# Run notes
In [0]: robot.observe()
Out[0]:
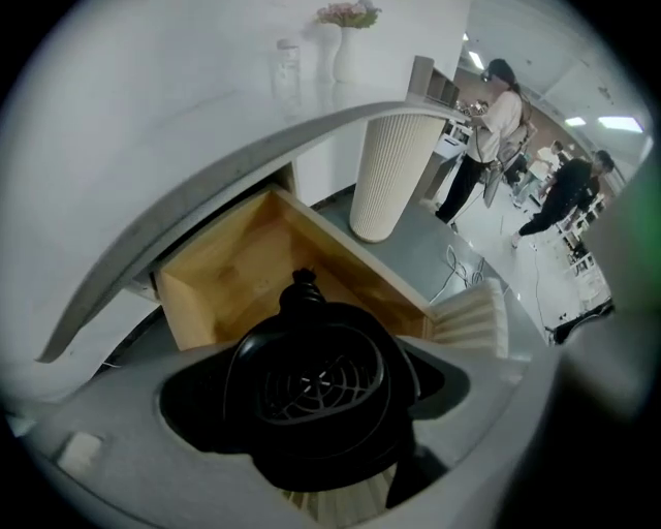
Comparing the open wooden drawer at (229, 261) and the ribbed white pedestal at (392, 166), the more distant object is the ribbed white pedestal.
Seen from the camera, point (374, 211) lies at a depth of 29.8 inches.
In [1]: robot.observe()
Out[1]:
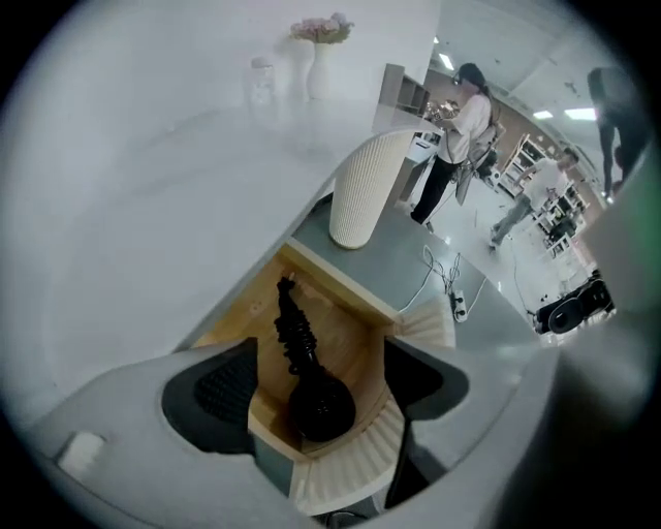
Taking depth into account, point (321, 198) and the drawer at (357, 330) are 42.7 inches apart.
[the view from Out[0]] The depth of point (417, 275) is 34.1 inches.
